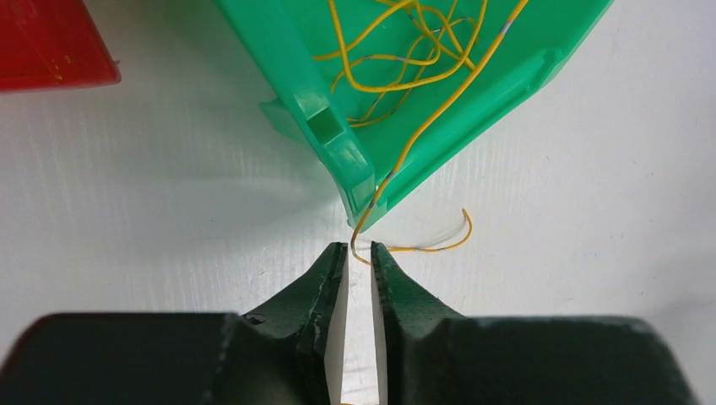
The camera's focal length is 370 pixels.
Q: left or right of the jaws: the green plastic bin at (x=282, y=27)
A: Left.
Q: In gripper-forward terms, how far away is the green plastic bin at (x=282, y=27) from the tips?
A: Approx. 1.5 centimetres.
